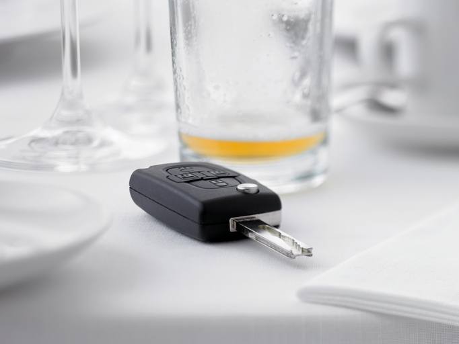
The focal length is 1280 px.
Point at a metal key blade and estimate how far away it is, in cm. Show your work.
Location: (272, 238)
Opposite edges: (235, 221), (311, 255)
Size in pixels = √((311 − 235)² + (255 − 221)²) = 83 px
Real size ≈ 3.3 cm
Distance = focal length × real size ÷ size in pixels = 1280 × 3.3 ÷ 83 = 50.9 cm
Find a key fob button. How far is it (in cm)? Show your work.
Location: (216, 183)
Opposite edges: (191, 184), (238, 182)
Size in pixels = √((238 − 191)² + (184 − 182)²) = 47 px
Real size ≈ 1.9 cm
Distance = focal length × real size ÷ size in pixels = 1280 × 1.9 ÷ 47 = 51.7 cm
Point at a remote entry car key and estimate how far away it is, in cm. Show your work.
Location: (213, 204)
Opposite edges: (130, 177), (311, 248)
Size in pixels = √((311 − 130)² + (248 − 177)²) = 194 px
Real size ≈ 7.8 cm
Distance = focal length × real size ÷ size in pixels = 1280 × 7.8 ÷ 194 = 51.5 cm
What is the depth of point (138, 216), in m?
0.55
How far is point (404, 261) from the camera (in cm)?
49.4
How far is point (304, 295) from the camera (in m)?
0.46
